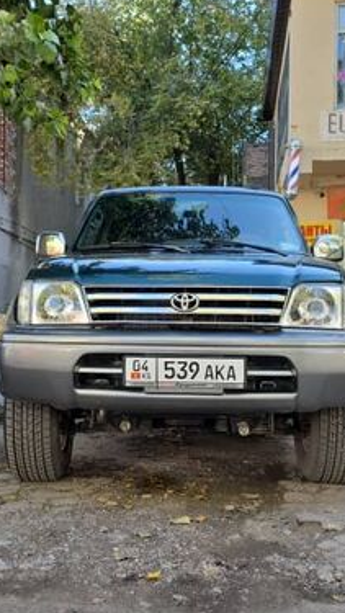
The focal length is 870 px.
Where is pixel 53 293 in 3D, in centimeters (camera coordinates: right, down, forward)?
(-61, -7, 446)

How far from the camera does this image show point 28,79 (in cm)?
541

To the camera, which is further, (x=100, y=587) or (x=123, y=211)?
(x=123, y=211)

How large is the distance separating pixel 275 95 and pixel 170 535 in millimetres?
17712

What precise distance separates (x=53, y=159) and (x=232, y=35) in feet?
19.8

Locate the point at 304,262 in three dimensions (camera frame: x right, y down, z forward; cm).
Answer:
(73, -24, 477)

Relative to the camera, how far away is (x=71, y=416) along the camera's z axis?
4.71m

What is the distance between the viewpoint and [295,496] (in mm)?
4727

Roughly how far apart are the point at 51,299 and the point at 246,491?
1.53 metres

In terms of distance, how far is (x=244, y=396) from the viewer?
4238mm

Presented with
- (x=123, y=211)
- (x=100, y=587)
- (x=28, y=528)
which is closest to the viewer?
(x=100, y=587)

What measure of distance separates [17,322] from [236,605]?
1.95 m

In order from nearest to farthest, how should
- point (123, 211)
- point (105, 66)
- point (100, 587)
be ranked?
point (100, 587)
point (123, 211)
point (105, 66)

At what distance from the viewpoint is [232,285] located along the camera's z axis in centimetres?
434

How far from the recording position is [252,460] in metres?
5.70

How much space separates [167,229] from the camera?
218 inches

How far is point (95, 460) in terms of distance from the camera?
5595mm

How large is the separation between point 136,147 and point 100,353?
59.4 feet

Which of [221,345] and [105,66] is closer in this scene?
[221,345]

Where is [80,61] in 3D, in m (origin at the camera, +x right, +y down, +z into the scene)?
(-0.67, -1.78, 6.28)

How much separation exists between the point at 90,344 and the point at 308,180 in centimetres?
1174

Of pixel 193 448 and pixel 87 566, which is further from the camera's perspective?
pixel 193 448

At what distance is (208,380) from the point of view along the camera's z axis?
13.9 ft
